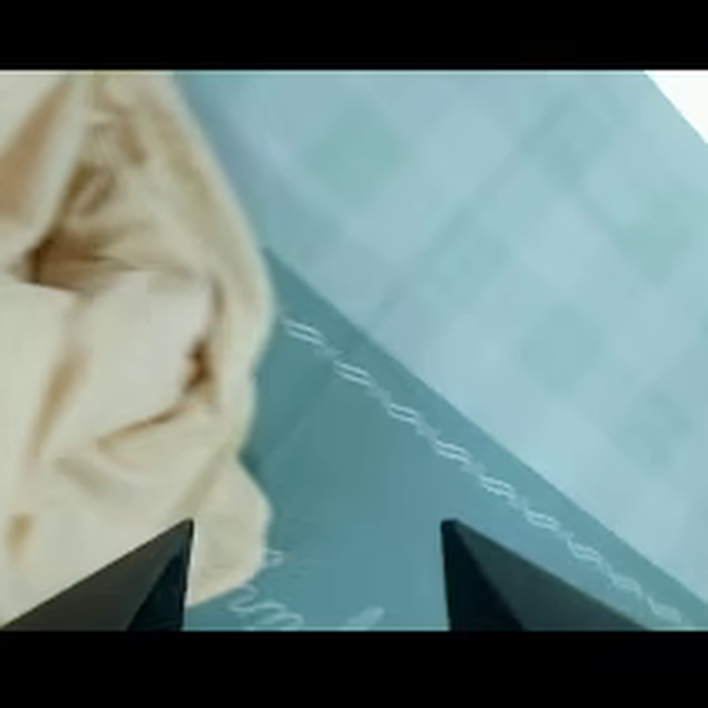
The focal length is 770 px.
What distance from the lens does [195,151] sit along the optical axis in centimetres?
35.1

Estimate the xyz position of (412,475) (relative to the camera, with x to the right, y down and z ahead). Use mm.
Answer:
(30, 64, 398)

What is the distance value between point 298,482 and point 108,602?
0.246 meters

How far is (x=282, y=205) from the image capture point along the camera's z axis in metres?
0.368

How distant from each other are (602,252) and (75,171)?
0.269m

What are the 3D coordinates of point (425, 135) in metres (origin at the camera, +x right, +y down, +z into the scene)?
(0.035, -0.107, 0.384)

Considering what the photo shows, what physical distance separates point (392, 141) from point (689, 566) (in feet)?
0.970

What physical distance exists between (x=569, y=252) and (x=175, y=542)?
30.2 cm

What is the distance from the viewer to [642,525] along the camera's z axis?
0.440 m

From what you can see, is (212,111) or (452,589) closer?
(452,589)

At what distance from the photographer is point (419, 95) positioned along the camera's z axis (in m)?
0.381

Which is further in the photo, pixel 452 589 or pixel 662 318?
pixel 662 318

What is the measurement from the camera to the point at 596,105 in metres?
0.409

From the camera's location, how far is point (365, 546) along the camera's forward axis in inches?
15.50

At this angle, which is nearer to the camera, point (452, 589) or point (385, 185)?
point (452, 589)

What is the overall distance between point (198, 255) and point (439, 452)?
0.160 metres

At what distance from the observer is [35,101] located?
320 mm

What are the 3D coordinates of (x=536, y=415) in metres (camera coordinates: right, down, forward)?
(0.097, 0.033, 0.416)

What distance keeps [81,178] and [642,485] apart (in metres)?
0.336

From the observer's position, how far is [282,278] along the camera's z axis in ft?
1.217

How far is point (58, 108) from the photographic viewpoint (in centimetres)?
32.2
